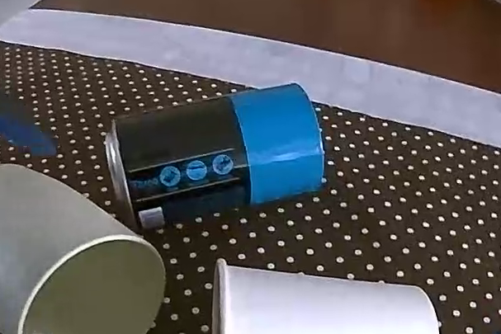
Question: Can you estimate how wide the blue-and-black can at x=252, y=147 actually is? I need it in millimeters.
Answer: 60 mm.

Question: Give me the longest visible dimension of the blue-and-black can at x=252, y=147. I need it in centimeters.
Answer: 12 cm.

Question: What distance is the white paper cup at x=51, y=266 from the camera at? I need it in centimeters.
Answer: 18 cm.

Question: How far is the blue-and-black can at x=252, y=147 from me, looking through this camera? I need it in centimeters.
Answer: 27 cm.

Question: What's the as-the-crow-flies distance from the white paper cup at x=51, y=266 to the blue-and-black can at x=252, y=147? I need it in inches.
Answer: 5 in.

